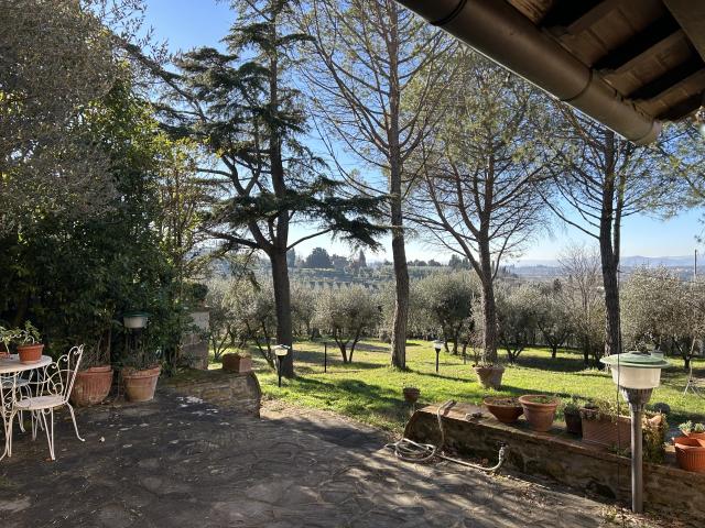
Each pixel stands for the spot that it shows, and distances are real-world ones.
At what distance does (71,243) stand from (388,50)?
29.5ft

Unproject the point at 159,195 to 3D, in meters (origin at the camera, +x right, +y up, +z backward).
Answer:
(-2.85, 1.02, -6.52)

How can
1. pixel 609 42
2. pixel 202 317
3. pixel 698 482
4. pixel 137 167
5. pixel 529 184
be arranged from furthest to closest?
pixel 529 184, pixel 202 317, pixel 137 167, pixel 698 482, pixel 609 42

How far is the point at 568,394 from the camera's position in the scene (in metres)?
7.81

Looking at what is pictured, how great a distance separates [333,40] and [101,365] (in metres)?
9.92

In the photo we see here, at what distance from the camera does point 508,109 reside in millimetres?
10844

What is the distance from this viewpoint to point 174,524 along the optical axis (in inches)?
103

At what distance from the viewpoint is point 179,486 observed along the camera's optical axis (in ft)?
10.3

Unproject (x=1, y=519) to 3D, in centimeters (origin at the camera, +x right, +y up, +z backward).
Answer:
(-208, -151, -261)

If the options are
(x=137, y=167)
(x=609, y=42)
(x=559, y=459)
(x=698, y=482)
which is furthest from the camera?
(x=137, y=167)

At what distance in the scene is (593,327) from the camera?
17.7 m

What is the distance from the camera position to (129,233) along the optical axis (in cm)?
591

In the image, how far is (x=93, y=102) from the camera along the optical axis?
5367mm

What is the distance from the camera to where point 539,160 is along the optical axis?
1137cm

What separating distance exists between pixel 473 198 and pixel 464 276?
900 cm

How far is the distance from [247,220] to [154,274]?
380cm

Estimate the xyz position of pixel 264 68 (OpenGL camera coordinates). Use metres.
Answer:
(-2.03, 4.54, -10.25)

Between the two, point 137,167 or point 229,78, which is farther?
point 229,78

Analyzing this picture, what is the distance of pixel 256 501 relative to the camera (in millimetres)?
2939

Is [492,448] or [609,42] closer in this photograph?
[609,42]

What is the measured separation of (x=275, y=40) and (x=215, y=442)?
9.28m

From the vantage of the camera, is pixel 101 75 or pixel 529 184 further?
pixel 529 184

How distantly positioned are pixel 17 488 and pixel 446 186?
12.2 metres
